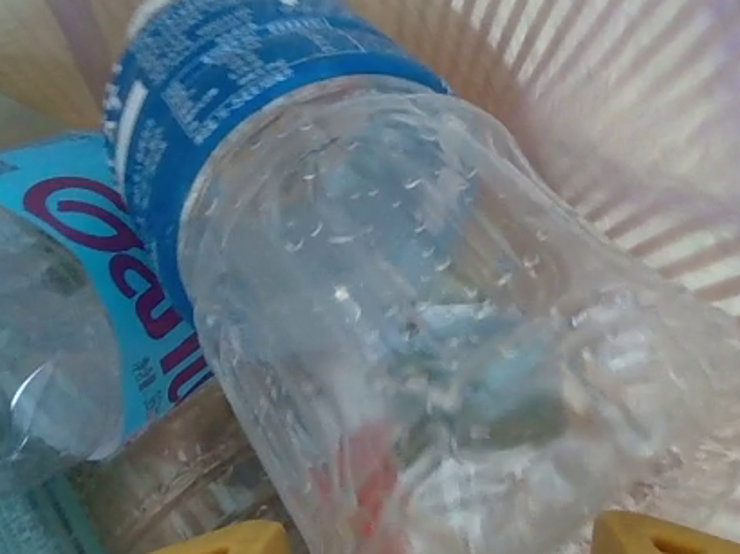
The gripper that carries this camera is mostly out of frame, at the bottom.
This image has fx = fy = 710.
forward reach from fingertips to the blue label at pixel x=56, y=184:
7.0 centimetres
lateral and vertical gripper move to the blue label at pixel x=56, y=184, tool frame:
7.9 centimetres to the left, then 2.8 centimetres up
